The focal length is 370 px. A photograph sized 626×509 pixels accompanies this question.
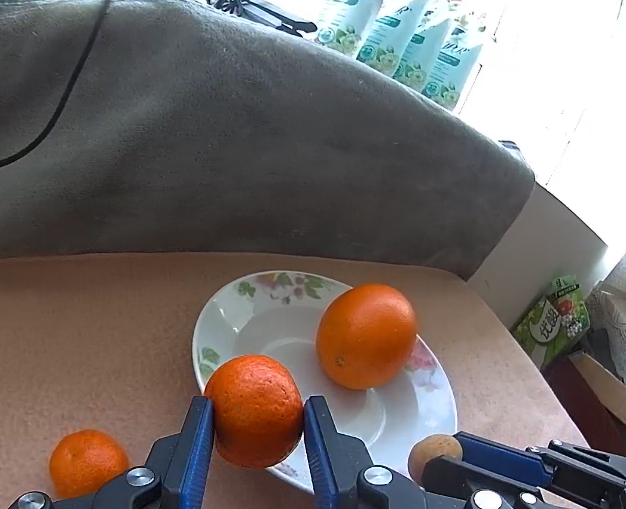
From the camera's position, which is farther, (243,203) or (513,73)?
(513,73)

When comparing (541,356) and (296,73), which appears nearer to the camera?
(296,73)

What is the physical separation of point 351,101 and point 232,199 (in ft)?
0.368

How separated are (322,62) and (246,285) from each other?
164 mm

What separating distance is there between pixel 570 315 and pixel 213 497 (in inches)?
30.00

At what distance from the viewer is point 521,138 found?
1561 mm

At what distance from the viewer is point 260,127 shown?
228 millimetres

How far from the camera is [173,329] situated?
0.220m

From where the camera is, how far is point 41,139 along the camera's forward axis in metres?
0.147

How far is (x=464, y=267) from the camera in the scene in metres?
0.472

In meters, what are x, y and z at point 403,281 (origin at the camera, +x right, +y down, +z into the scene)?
(0.098, 0.027, 0.386)

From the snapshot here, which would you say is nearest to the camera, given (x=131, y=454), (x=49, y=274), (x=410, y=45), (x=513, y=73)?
(x=131, y=454)

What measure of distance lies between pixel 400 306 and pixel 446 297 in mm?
203

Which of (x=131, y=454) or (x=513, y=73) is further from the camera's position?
(x=513, y=73)

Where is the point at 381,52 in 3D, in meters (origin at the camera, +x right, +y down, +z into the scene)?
(0.100, -0.273, 0.437)

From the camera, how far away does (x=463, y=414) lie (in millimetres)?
265

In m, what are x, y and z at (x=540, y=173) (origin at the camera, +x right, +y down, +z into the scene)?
(1.242, -0.483, 1.695)

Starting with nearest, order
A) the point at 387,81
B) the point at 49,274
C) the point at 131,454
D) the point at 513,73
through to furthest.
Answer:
the point at 131,454
the point at 49,274
the point at 387,81
the point at 513,73

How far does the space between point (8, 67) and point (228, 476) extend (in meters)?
0.256

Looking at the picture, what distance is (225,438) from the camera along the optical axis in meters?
0.105

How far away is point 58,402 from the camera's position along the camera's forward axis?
5.70 inches

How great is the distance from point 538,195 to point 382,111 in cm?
34.0

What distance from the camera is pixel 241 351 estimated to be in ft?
0.705
